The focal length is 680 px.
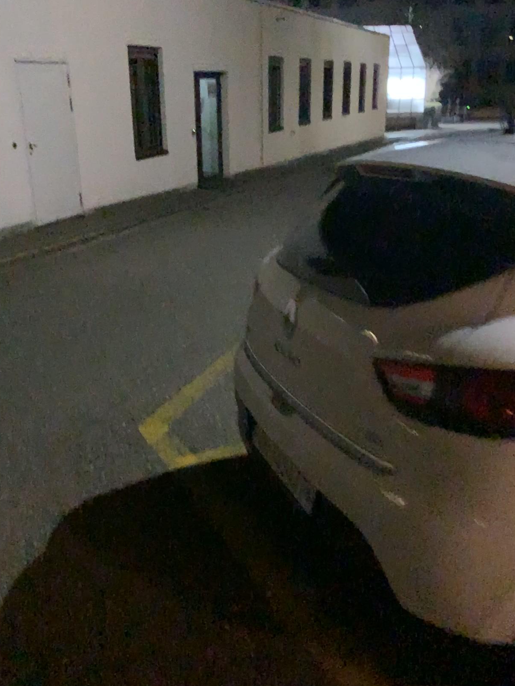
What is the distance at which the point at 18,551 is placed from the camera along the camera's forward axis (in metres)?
2.51

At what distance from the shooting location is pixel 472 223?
1654 mm

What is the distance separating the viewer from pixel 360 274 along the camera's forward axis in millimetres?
1800

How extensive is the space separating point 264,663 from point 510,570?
881mm

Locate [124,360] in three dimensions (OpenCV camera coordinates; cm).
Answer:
(-88, 11, 449)

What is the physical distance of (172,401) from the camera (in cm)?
377

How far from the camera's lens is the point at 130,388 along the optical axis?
4.00m

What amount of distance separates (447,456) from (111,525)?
5.29ft

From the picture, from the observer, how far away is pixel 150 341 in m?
4.84

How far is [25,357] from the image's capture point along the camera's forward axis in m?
4.64

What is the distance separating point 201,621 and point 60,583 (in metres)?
0.54

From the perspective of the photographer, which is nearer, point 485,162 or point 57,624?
point 485,162

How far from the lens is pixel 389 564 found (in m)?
1.57

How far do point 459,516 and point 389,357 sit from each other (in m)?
0.38

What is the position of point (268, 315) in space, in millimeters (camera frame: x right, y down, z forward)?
(35, -92, 2272)

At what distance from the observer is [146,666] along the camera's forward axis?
196 cm

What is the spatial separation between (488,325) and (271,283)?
0.89 metres

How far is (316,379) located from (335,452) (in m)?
0.21

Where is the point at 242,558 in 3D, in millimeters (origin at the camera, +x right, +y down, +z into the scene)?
(-53, 765, 2432)

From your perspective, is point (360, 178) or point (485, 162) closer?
point (485, 162)
